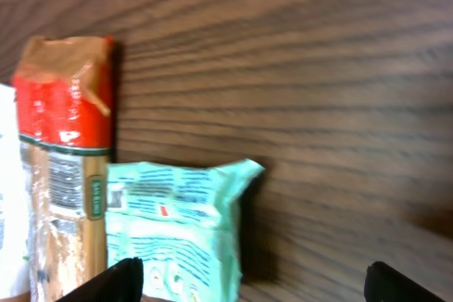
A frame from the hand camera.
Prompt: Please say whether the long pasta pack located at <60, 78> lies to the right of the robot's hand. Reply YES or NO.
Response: NO

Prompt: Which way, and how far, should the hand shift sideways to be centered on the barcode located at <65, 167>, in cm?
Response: 12.4 cm left

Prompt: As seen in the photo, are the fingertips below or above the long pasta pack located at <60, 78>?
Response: below

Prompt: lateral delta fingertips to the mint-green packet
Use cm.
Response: 4.2 cm left

